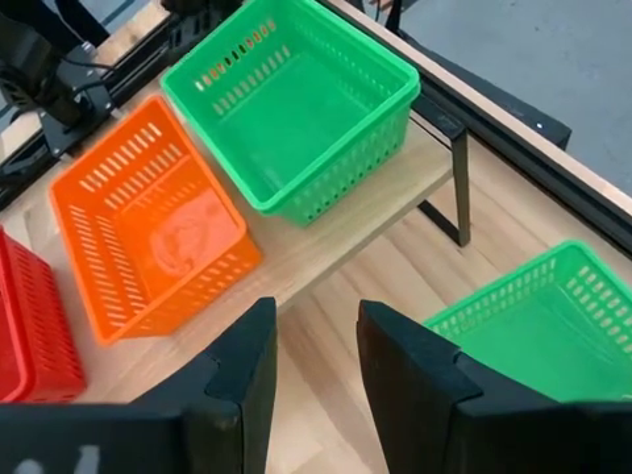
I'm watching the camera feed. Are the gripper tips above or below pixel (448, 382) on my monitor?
Above
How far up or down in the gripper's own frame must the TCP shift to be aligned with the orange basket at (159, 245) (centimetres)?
6.9 cm down
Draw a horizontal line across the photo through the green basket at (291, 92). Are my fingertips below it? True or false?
True
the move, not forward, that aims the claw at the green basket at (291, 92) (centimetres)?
0.2 cm to the left; 4.6 cm up
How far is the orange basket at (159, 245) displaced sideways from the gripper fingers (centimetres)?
10.8 cm to the left
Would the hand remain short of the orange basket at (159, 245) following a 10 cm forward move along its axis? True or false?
True
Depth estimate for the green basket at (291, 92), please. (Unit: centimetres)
33.2 cm
